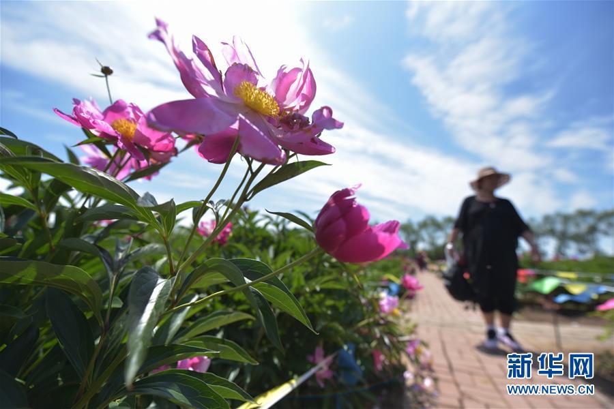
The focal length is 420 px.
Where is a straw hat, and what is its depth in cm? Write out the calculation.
Position in the image: (488, 173)
Edge pixels: (469, 182), (509, 175)
Size in pixels = sqrt((509 - 469)^2 + (182 - 175)^2) = 41 px
Physical size ≈ 38.3 cm
Distance from the camera = focal length * physical size / size in pixels = 420 * 38.3 / 41 = 392.3 cm
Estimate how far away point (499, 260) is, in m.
3.632
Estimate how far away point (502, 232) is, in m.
3.654
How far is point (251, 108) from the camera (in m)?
0.817
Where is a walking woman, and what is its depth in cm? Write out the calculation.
Position in the image: (492, 251)
Edge pixels: (484, 168), (501, 343)
Size in pixels = sqrt((501 - 484)^2 + (343 - 168)^2) = 176 px
Physical size ≈ 155.4 cm
Distance from the camera = focal length * physical size / size in pixels = 420 * 155.4 / 176 = 370.8 cm
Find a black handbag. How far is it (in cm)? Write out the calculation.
Position in the image: (458, 283)
Edge pixels: (449, 268), (469, 300)
Size in pixels = sqrt((469 - 449)^2 + (300 - 268)^2) = 38 px
Physical size ≈ 34.9 cm
Distance from the camera = focal length * physical size / size in pixels = 420 * 34.9 / 38 = 385.7 cm
